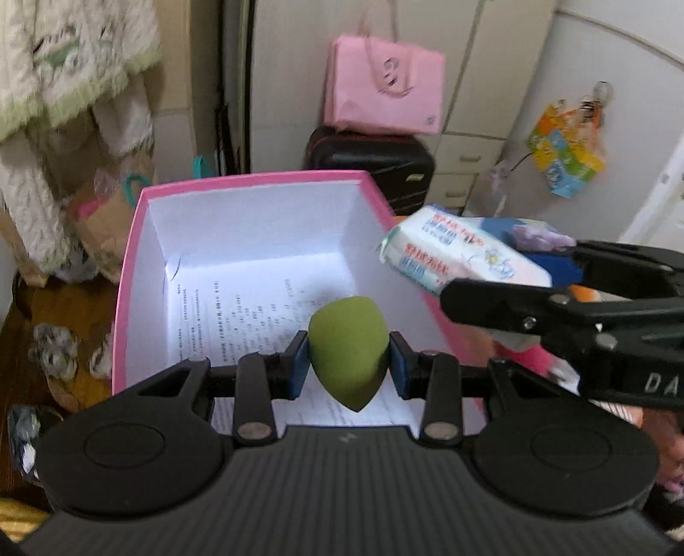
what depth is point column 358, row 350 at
13.0cm
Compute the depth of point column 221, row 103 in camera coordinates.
100.8cm
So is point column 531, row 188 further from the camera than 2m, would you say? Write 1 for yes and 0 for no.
0
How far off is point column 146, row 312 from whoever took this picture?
20.6cm
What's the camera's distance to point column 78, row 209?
68.4cm
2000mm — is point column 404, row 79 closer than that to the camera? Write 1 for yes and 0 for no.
1
